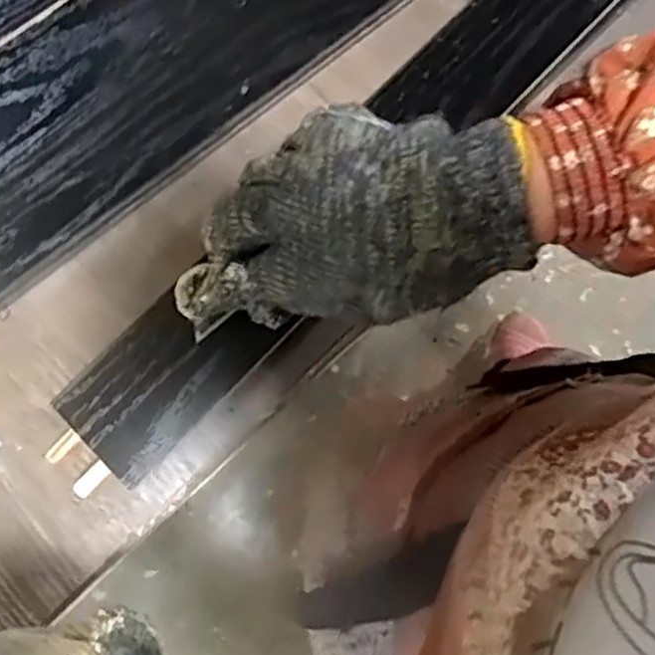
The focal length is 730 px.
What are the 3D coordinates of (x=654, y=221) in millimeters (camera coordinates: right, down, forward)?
(121, -42, 294)

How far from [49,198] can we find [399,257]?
18.9cm

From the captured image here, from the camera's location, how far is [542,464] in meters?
0.30

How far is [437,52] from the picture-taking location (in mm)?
380

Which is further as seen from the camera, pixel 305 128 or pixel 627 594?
pixel 305 128

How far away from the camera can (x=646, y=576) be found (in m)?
0.23

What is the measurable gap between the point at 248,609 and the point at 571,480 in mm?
1020

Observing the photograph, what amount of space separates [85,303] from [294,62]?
173 millimetres

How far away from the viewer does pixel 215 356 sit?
343mm

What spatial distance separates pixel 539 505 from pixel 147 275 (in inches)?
8.67

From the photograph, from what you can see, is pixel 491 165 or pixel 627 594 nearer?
pixel 627 594

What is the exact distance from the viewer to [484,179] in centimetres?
29.4

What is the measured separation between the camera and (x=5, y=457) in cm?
34.6

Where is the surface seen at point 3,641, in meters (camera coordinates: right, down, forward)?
(-0.104, 0.099, 0.228)

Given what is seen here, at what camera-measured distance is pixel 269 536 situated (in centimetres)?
120.3

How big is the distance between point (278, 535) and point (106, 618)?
973mm

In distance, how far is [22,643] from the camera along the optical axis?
0.23 metres

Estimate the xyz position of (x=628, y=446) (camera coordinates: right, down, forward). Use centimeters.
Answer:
(9.0, 3.5, 24.2)

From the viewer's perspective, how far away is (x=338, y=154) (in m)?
0.29

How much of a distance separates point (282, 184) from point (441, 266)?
71mm
